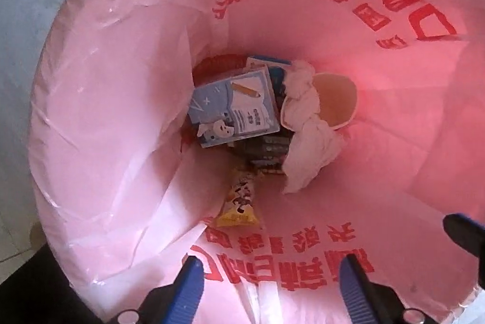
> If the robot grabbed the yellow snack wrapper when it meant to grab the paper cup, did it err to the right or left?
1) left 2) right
1)
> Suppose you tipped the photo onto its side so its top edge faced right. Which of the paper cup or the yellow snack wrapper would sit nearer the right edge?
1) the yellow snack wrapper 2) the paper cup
2)
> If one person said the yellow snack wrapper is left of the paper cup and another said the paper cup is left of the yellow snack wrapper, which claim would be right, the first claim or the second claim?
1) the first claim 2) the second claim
1)
